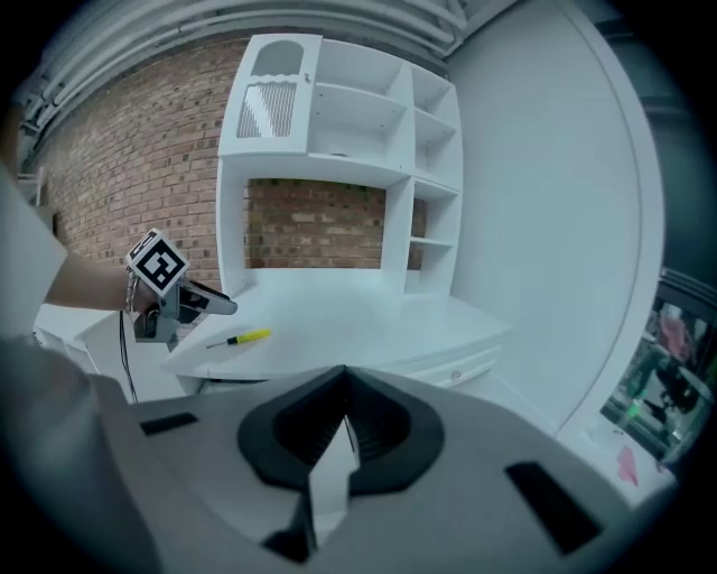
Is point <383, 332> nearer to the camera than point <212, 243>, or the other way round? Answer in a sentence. Out of point <212, 243> and point <383, 332>, closest to the camera is point <383, 332>.
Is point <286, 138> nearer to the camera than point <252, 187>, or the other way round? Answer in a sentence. Out of point <252, 187> and point <286, 138>, closest to the camera is point <286, 138>.
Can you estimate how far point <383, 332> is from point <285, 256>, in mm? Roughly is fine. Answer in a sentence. Point <285, 256> and point <383, 332> are 637mm apart.
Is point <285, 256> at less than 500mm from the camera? no
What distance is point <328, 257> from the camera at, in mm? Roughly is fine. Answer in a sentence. The camera sees point <328, 257> at a depth of 878mm.
